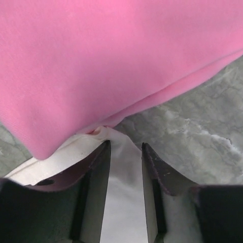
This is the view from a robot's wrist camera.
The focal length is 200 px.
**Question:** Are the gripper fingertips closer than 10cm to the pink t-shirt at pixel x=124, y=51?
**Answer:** Yes

